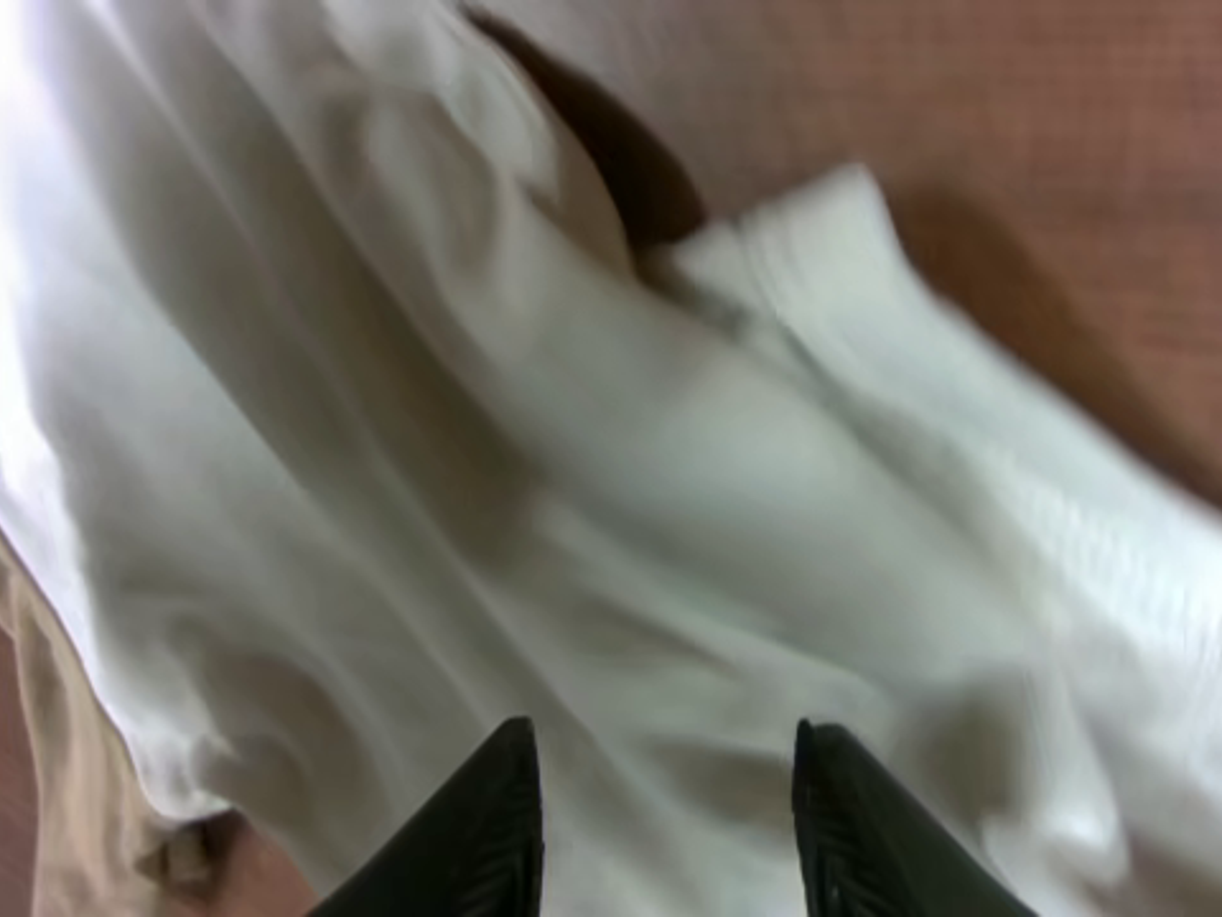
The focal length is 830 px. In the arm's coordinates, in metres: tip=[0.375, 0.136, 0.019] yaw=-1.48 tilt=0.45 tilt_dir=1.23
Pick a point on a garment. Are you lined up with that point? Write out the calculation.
Garment: pixel (421, 485)
Spot straight below the gripper: (768, 650)
Gap right in the picture ≈ -0.062 m
Gap up in the picture ≈ 0.018 m
Picture right, in the arm's axes = (cos(yaw), sin(yaw)) = (cos(-1.48), sin(-1.48)) = (0.091, -0.996)
Picture up, in the arm's axes = (-sin(yaw), cos(yaw)) = (0.996, 0.091)
Move = gap right × picture right + gap up × picture up = -0.062 × (0.091, -0.996) + 0.018 × (0.996, 0.091) = (0.012, 0.063) m
Goal = tip + move = (0.375, 0.136) + (0.012, 0.063) = (0.387, 0.199) m
Distance to move = √(0.012² + 0.063²) = 0.064 m
Lined up (within 0.02 m)? 0.064 ≥ 0.02, so no
